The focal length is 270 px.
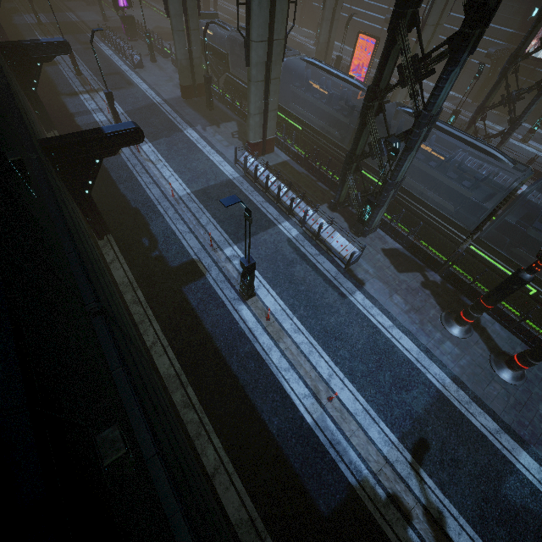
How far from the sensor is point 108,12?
3909 cm

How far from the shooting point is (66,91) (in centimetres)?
2316

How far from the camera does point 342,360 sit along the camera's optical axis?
36.3ft

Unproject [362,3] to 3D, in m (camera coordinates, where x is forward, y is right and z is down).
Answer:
(34.75, 11.78, -34.26)

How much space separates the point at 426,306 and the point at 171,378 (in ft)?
38.5

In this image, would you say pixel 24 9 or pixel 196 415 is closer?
pixel 196 415

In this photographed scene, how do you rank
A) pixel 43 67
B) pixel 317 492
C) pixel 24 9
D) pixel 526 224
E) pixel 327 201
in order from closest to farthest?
1. pixel 317 492
2. pixel 526 224
3. pixel 327 201
4. pixel 43 67
5. pixel 24 9

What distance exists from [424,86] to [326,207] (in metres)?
26.9

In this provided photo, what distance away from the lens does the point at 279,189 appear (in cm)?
1577

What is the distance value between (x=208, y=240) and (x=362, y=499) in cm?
1221

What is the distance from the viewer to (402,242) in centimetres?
1515

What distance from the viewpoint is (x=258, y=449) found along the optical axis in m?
8.99

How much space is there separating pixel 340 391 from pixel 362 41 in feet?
150

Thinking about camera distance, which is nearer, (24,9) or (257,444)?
(257,444)

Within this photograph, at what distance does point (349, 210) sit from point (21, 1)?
57.5 m

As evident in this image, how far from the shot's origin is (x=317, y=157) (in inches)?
741

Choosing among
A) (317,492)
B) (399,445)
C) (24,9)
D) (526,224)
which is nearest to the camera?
(317,492)

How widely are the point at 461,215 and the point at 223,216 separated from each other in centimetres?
1347

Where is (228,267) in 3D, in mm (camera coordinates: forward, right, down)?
(13375, -2111, -188)

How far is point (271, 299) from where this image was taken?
1250 cm

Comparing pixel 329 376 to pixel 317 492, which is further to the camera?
pixel 329 376

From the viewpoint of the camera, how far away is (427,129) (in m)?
11.0

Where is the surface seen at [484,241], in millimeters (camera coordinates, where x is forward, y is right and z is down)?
(13016, 10270, -1403)
